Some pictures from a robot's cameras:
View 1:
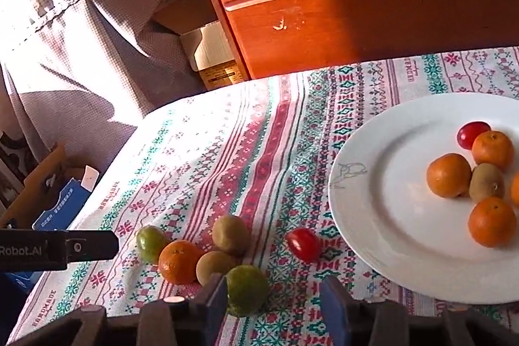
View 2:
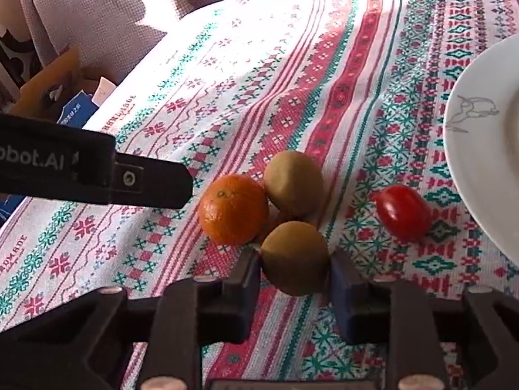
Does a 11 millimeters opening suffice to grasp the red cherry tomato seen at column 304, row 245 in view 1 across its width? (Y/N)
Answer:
N
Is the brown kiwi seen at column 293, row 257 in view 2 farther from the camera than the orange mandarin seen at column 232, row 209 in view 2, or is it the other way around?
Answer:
the orange mandarin
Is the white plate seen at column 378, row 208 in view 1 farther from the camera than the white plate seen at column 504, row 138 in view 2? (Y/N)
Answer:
Y
